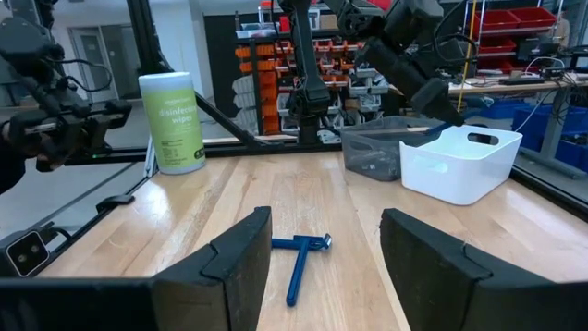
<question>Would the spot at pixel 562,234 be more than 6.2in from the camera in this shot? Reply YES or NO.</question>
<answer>YES.</answer>
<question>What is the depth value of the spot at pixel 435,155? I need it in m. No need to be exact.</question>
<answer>Around 0.47m.</answer>
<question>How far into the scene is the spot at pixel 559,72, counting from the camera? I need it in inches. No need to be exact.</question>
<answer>Around 90in.</answer>
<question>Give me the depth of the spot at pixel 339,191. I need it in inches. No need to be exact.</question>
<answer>Around 21in.</answer>
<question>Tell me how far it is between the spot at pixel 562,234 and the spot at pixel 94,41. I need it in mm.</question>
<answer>Around 5626mm.</answer>
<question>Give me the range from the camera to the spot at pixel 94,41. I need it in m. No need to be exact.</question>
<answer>Around 4.47m.</answer>
